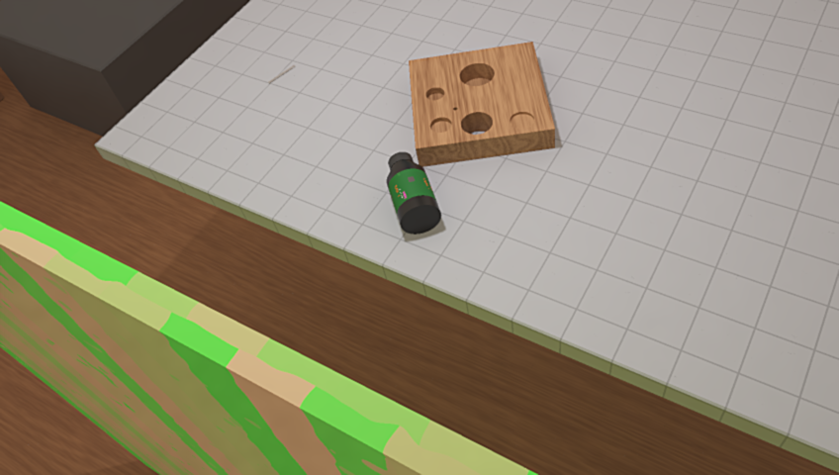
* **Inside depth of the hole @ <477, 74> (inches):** 1.0
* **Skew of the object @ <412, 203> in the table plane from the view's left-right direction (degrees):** 75
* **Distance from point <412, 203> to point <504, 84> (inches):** 8.9
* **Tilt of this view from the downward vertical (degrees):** 38
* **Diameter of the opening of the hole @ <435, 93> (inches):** 1.0
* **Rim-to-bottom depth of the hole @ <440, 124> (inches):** 0.3
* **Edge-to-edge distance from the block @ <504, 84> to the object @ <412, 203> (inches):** 0.3
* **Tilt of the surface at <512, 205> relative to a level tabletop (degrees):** 0
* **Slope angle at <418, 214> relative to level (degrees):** 90
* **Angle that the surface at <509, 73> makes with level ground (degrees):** 0
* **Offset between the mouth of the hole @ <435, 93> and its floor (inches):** 0.4
